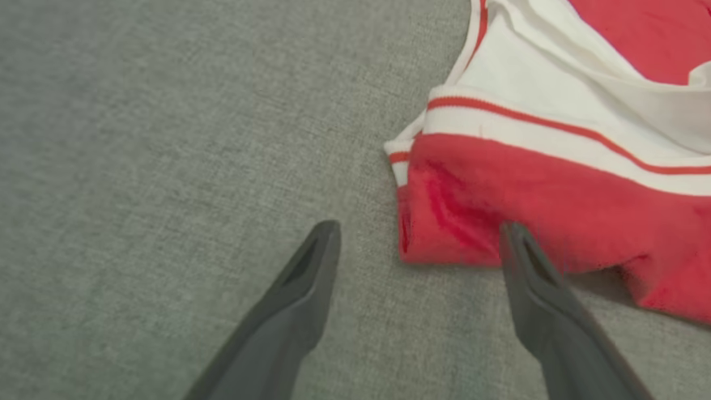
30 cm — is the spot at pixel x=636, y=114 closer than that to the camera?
yes
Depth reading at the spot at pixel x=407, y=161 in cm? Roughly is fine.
approximately 12 cm
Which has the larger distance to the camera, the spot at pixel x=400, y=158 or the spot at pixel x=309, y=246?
the spot at pixel x=400, y=158
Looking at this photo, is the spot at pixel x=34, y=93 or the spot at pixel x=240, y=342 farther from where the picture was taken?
the spot at pixel x=34, y=93
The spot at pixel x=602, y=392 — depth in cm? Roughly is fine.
approximately 6 cm
